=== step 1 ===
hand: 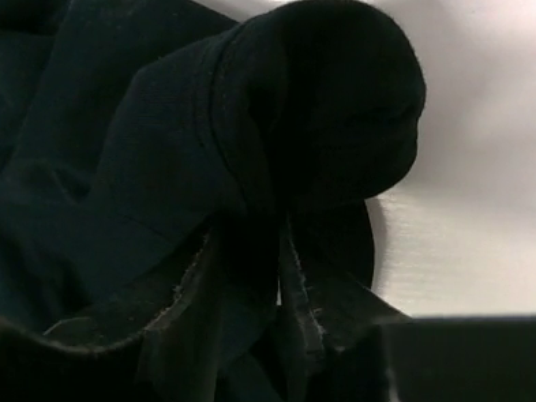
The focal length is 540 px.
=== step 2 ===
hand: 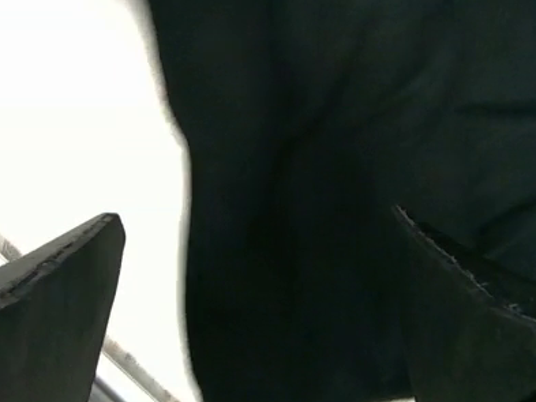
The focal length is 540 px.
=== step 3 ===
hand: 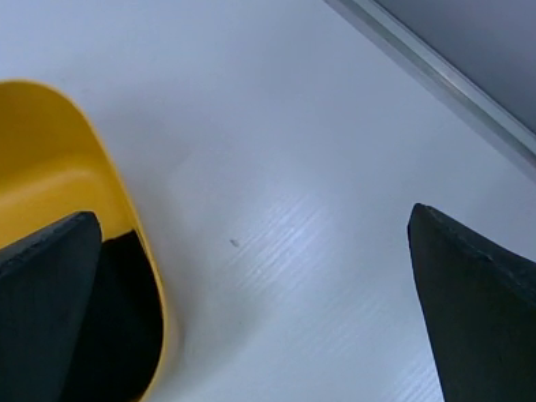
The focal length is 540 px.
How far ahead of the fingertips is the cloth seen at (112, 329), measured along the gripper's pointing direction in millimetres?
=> 57 mm more.
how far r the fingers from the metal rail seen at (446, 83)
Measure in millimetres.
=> 348 mm in a straight line.
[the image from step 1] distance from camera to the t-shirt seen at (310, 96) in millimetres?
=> It's roughly 134 mm from the lens.
